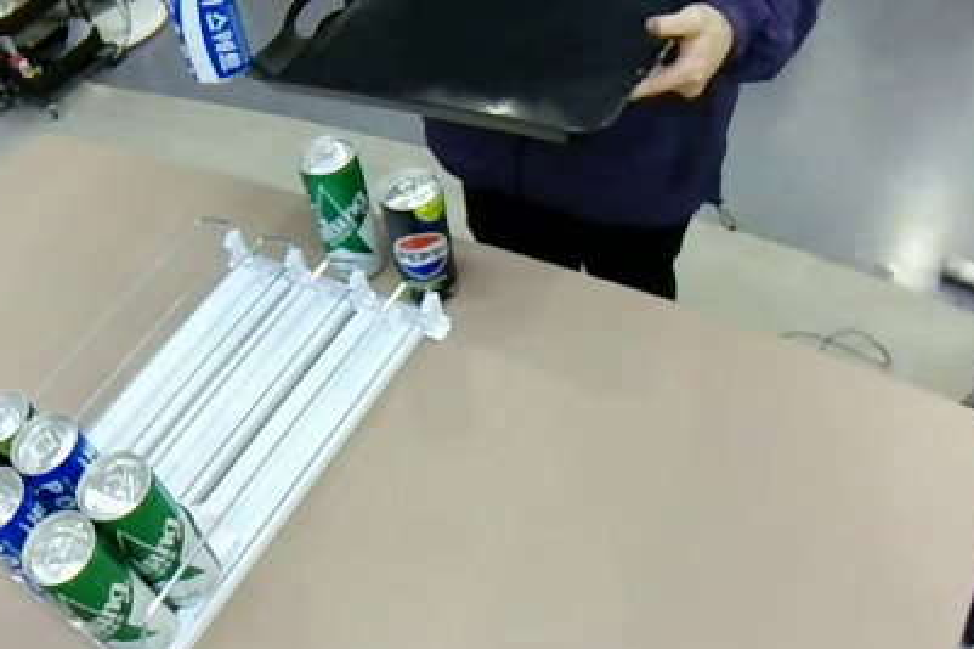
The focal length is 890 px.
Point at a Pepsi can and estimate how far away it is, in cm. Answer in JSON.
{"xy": [414, 200], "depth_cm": 69.0}
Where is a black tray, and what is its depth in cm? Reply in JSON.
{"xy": [521, 47], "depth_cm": 66.3}
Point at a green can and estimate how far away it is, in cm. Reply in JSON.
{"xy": [331, 168], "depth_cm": 70.7}
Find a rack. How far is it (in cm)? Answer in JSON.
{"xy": [268, 353], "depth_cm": 76.6}
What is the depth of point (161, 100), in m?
2.752
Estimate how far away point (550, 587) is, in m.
0.593
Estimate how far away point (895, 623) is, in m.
0.521
